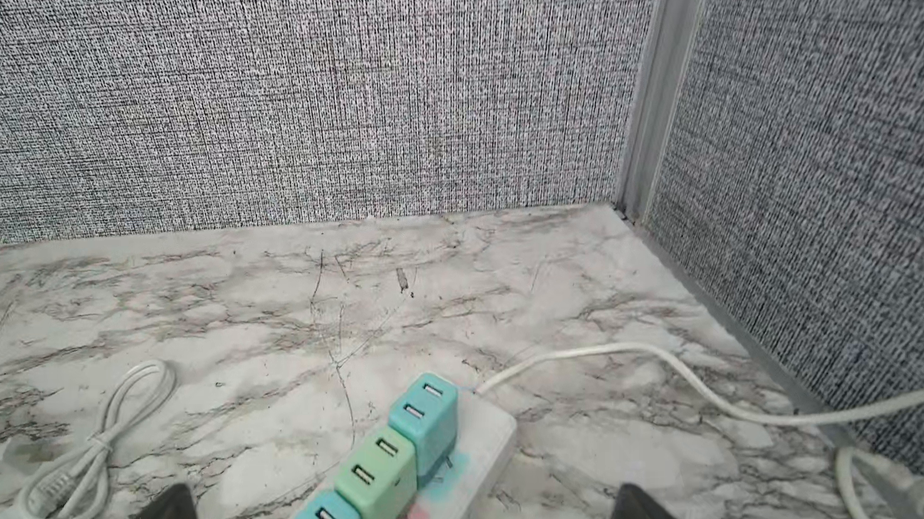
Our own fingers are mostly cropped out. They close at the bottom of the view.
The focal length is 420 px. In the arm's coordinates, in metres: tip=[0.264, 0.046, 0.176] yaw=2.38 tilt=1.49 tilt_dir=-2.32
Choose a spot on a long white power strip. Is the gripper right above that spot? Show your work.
Long white power strip: pixel (483, 449)
Where the gripper would land: below the image
Offset right in the image ≈ 0.034 m
Offset up in the image ≈ 0.119 m
Image right, in the arm's axes = (cos(yaw), sin(yaw)) = (cos(2.38), sin(2.38)) = (-0.724, 0.690)
Image up, in the arm's axes = (-sin(yaw), cos(yaw)) = (-0.690, -0.724)
Move = offset right × image right + offset up × image up = 0.034 × (-0.724, 0.690) + 0.119 × (-0.690, -0.724) = (-0.107, -0.063) m
New position = tip + move = (0.264, 0.046) + (-0.107, -0.063) = (0.157, -0.017) m
Distance to move = √((-0.107)² + (-0.063)²) = 0.124 m
Lined up (within 0.02 m)? 0.124 ≥ 0.02, so no
